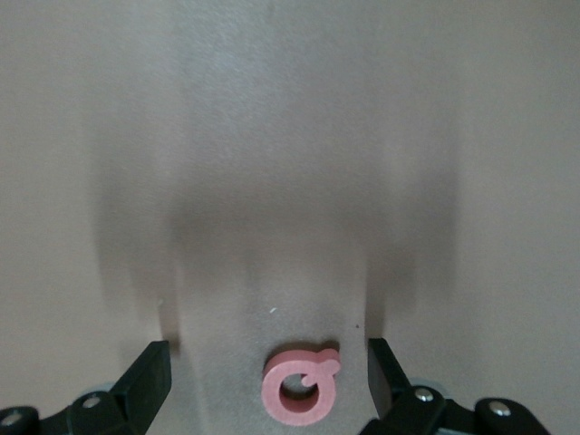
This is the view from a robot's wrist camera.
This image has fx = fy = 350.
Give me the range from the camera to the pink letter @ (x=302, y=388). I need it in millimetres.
about 160 millimetres
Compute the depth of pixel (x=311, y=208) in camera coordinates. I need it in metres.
about 0.147 metres
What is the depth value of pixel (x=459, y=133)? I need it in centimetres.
about 14.2 centimetres
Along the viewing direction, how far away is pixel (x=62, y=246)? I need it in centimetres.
about 15.0 centimetres
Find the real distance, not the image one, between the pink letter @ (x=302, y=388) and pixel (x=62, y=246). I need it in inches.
about 4.9 inches
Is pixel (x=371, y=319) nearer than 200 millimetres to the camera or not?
yes
